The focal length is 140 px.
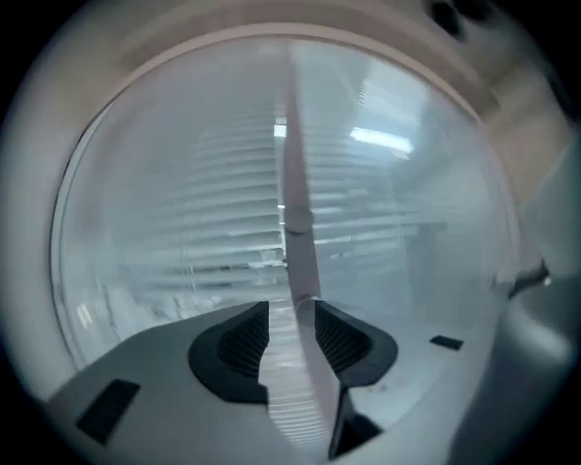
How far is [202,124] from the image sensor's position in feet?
0.567

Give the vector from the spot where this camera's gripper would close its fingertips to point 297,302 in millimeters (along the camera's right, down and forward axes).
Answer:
(-3, 21, 26)

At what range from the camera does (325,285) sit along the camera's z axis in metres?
0.152

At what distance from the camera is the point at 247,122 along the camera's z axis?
169 millimetres

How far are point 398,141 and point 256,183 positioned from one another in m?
0.279

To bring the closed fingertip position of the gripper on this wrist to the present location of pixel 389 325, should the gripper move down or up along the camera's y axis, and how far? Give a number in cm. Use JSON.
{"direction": "down", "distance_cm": 8.0}

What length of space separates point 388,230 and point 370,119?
219 mm

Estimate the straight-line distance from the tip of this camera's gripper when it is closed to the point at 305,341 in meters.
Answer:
0.074

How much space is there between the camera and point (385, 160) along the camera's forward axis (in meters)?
0.185

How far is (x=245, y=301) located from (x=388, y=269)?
0.186 metres

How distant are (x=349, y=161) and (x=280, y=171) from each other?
0.107m

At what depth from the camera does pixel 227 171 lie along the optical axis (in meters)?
0.159

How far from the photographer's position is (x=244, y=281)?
142 mm

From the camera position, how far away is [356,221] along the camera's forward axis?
0.168m

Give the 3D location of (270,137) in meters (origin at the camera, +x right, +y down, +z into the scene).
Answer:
(-0.029, -0.129, 0.162)

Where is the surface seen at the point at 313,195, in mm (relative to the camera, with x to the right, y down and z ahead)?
(26, -46, 166)

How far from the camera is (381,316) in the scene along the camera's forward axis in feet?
0.496

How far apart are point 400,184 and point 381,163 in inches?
1.81

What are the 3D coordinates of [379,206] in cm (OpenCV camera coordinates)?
(12.2, -3.7, 17.3)

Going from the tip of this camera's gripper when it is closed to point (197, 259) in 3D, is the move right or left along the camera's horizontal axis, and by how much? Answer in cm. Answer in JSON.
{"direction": "left", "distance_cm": 12.1}

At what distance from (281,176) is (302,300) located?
14.0 centimetres

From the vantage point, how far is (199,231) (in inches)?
5.84
